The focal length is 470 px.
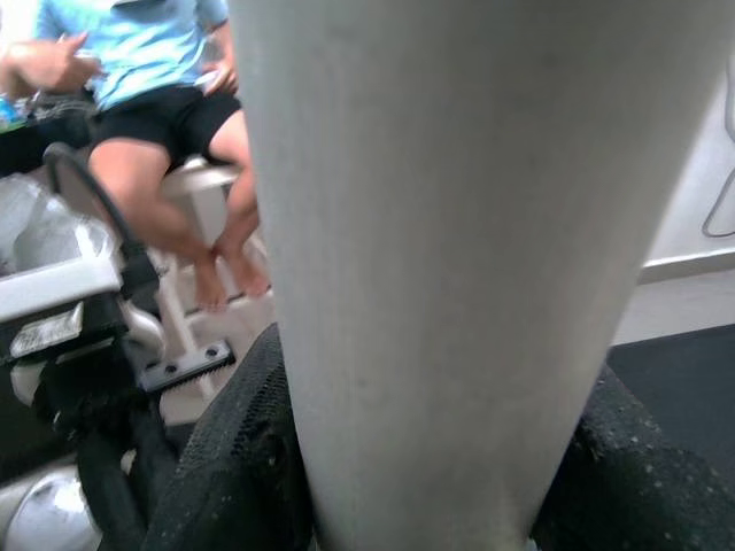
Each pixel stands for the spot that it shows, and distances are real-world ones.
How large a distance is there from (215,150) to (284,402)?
110.8 cm

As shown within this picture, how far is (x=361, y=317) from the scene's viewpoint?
0.055m

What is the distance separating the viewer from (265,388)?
0.214 ft

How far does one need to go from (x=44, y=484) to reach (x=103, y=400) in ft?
0.397

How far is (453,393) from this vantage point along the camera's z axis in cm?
5.6

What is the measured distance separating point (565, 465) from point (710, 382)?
243mm

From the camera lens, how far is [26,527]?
26.8cm

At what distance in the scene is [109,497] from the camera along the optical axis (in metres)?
0.190

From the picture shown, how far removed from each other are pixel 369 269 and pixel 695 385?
266 mm

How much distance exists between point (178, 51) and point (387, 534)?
123.7cm

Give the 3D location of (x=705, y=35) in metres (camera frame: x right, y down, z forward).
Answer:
(0.029, -0.020, 0.040)

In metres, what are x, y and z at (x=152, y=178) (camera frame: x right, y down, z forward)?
(-0.456, -0.207, 1.000)

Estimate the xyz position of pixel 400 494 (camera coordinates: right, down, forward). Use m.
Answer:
(0.004, 0.026, 0.057)

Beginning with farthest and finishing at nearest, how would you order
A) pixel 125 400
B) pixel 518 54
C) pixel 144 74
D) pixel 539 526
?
pixel 144 74
pixel 125 400
pixel 539 526
pixel 518 54

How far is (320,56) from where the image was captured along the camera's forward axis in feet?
0.140

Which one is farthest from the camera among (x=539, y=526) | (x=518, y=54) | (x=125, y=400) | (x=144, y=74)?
(x=144, y=74)

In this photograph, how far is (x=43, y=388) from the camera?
0.205 meters

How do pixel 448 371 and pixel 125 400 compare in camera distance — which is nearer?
pixel 448 371

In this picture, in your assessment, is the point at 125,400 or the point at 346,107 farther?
the point at 125,400

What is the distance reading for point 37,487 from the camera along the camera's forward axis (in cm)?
27.1

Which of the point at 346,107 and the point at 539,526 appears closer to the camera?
the point at 346,107

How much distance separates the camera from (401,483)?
0.056 metres
